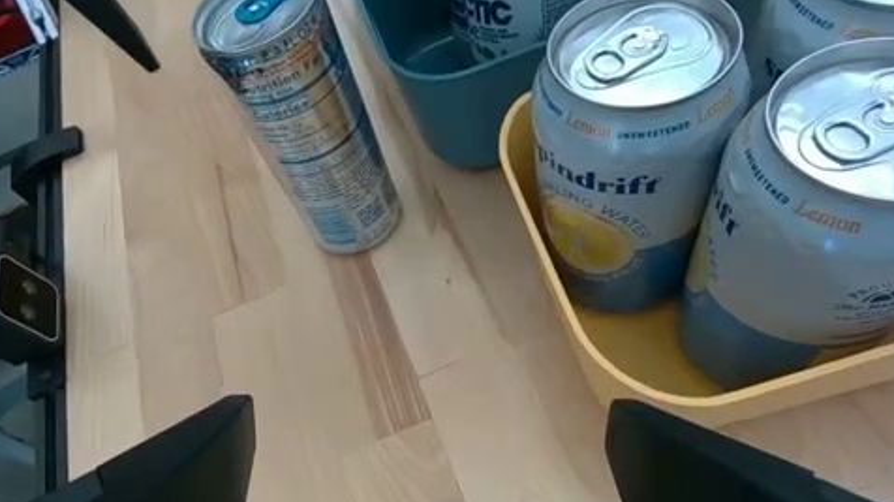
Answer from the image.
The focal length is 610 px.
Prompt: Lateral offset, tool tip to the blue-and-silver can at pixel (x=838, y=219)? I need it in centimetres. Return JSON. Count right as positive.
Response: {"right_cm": 10.2}

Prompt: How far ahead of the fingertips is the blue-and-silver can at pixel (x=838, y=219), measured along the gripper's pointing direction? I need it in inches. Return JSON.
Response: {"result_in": 2.0}

